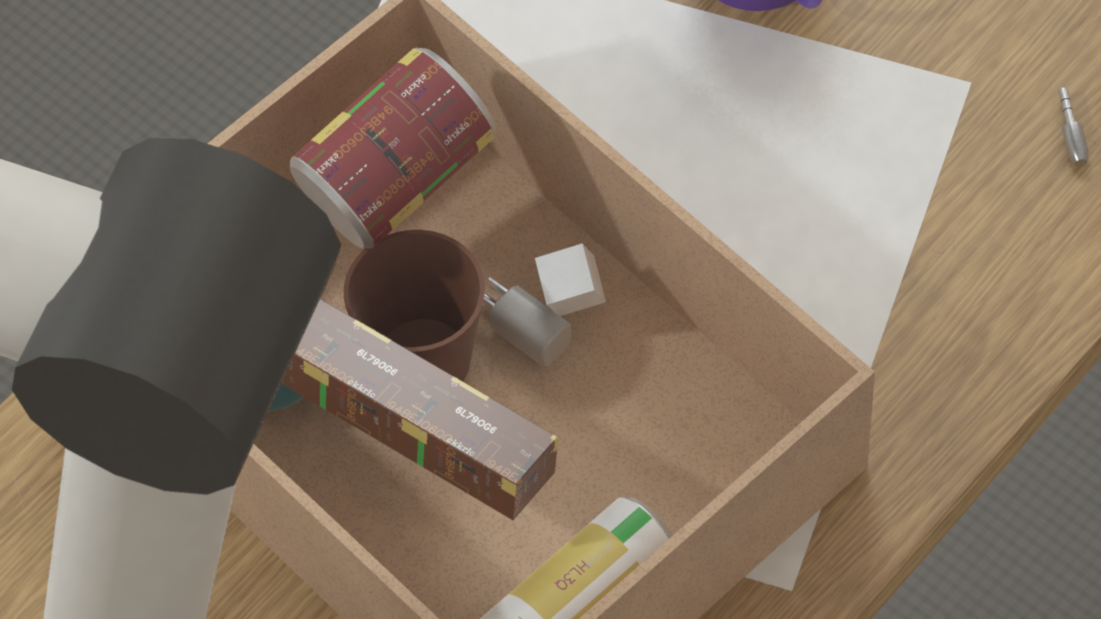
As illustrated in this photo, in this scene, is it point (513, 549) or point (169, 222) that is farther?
point (513, 549)

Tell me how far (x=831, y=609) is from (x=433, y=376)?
280mm

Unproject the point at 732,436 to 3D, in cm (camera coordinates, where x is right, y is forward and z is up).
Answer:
(11.3, 242.5, -7.9)

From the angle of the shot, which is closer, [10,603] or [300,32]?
[10,603]

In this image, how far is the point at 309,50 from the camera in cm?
371.2

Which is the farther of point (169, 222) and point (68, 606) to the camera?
point (68, 606)

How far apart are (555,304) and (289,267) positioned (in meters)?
0.750

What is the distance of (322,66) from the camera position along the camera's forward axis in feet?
7.992

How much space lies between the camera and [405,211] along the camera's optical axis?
238.0 centimetres

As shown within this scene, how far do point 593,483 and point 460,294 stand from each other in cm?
14.4

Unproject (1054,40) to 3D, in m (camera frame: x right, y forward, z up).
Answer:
(0.330, 2.569, 0.176)

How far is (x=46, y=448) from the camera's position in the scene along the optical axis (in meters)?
2.441

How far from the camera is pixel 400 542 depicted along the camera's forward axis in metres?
2.396

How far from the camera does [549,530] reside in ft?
7.863

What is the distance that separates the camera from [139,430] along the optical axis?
167.5 cm

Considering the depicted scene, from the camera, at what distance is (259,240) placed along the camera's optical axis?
65.85 inches

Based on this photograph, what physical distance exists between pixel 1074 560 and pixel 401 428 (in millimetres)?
1233
